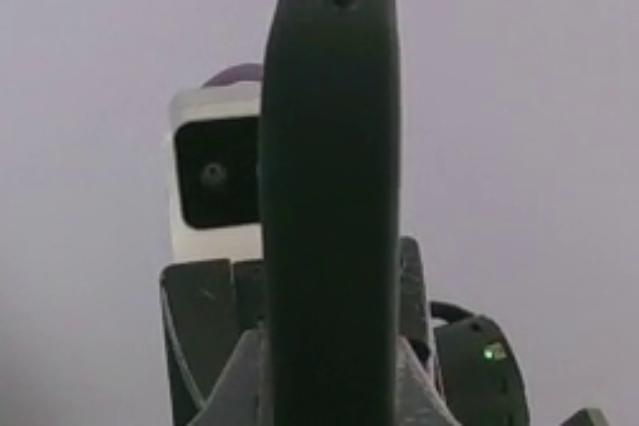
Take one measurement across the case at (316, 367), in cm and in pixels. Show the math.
Physical size ≈ 1.2 cm
Edge pixels: (272, 367), (394, 367)
Size in pixels = 394 - 272 = 122 px
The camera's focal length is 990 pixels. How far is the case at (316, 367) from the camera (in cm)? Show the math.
Depth = focal length · physical size / size in pixels = 990 · 1.2 / 122 = 9.7 cm
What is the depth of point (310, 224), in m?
0.091
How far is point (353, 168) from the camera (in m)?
0.089
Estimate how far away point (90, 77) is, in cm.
82.1
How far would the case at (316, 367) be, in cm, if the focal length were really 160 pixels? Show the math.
Depth = focal length · physical size / size in pixels = 160 · 1.2 / 122 = 1.6 cm
